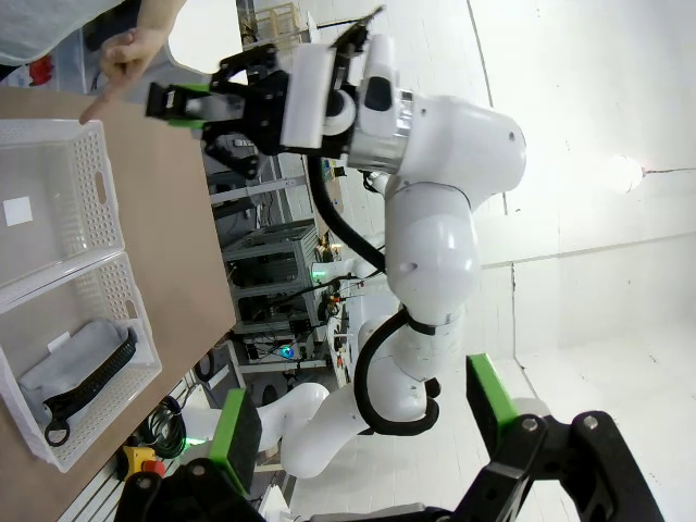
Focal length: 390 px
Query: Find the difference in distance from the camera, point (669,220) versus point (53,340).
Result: 3.26 m.
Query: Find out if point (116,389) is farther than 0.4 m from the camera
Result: Yes.
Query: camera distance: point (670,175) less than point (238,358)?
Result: No.
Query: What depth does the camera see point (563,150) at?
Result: 3.79 m.
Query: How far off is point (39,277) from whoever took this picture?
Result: 0.41 m.
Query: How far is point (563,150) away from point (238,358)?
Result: 3.90 m.
